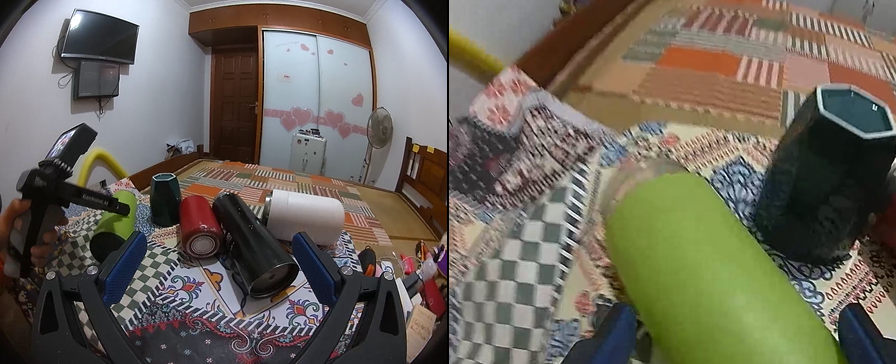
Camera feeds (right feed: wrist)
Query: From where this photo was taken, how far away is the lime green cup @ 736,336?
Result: about 9.4 centimetres
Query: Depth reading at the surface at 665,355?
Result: about 11.3 centimetres
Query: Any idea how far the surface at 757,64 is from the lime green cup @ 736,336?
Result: about 68.1 centimetres
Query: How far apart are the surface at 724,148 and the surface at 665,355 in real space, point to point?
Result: about 16.1 centimetres
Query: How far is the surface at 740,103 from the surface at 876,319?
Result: about 48.3 centimetres
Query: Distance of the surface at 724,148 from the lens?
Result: about 23.8 centimetres
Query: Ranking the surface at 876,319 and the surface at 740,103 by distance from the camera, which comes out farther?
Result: the surface at 740,103
